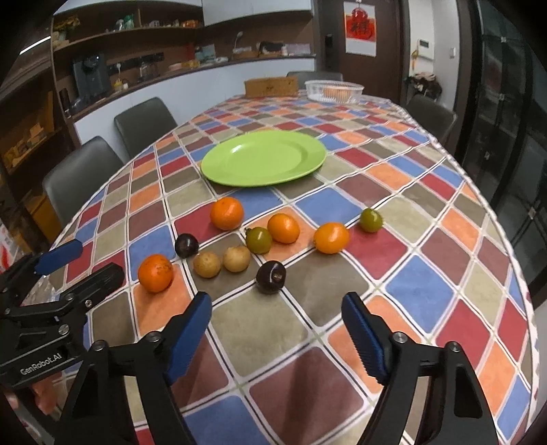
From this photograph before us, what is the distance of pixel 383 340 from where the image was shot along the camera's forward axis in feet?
0.235

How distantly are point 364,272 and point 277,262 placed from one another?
0.291 ft

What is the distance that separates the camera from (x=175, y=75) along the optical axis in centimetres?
104.6

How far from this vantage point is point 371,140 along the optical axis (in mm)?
422

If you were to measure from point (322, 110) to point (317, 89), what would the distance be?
0.205 metres

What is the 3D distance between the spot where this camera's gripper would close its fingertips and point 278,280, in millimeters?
51

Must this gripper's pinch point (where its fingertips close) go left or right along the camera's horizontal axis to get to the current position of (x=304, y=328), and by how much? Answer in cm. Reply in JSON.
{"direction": "right", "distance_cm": 2.2}

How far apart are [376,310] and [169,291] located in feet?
0.670

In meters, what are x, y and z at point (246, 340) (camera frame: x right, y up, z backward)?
(-0.025, -0.087, -0.159)

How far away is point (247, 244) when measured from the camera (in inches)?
8.32

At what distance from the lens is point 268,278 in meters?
0.179

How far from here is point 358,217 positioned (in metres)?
0.248

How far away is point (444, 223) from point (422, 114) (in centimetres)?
61.4

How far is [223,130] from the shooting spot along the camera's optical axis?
20.63 inches

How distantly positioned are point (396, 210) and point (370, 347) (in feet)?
0.765

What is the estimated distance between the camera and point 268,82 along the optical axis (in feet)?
2.609

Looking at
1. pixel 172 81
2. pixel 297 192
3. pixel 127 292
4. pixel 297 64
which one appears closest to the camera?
pixel 127 292

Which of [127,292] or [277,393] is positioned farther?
[127,292]

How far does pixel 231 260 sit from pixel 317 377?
0.127 m

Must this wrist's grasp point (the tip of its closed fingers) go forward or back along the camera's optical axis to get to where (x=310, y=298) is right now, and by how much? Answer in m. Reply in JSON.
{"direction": "forward", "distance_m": 0.053}

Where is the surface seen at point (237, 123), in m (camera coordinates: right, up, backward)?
(-0.118, 0.339, -0.564)

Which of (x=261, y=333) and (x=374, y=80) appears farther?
(x=374, y=80)

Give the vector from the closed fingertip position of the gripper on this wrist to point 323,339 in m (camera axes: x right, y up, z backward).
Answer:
(0.037, -0.048, -0.027)

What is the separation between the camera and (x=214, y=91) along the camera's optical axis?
1544 millimetres

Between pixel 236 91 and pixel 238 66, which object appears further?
pixel 236 91

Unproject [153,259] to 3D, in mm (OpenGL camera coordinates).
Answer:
(-123, -24, -185)

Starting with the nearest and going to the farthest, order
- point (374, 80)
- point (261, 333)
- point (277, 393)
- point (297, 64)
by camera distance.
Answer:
point (277, 393), point (261, 333), point (297, 64), point (374, 80)
